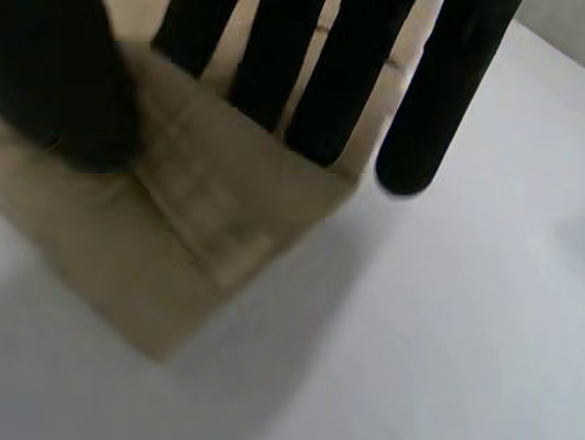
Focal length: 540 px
[request] From this vantage point, how far off is the point at (x=489, y=76)?
[reply] Approx. 38 cm.
[request] Give the depth of the point at (x=485, y=301) relative to the camera.
[reply] Approx. 21 cm.
[request] Depth estimate for the point at (x=84, y=329), please.
[reply] Approx. 12 cm.
[request] Is it the case that the point at (x=582, y=334) is closer to the camera than the point at (x=65, y=422)?
[reply] No.
[request] Depth estimate for the point at (x=496, y=142), please.
[reply] Approx. 31 cm.
[request] Is the point at (x=162, y=348) less than 20 cm from the camera?
[reply] Yes.
